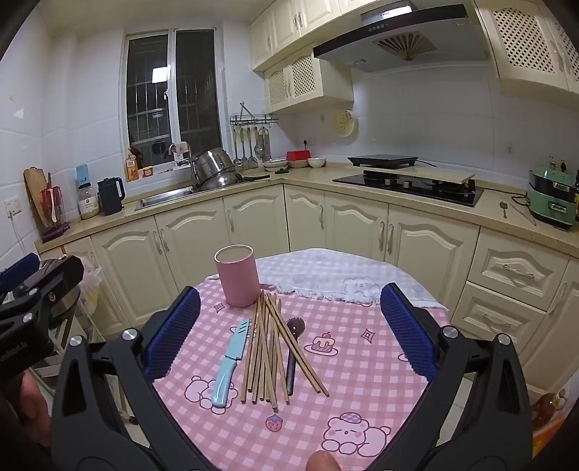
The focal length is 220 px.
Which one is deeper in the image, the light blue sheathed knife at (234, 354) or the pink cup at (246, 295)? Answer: pink cup
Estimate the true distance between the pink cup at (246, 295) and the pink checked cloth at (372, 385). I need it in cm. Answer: 29.3
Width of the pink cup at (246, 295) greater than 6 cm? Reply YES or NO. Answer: YES
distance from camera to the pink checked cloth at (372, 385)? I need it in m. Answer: 0.234
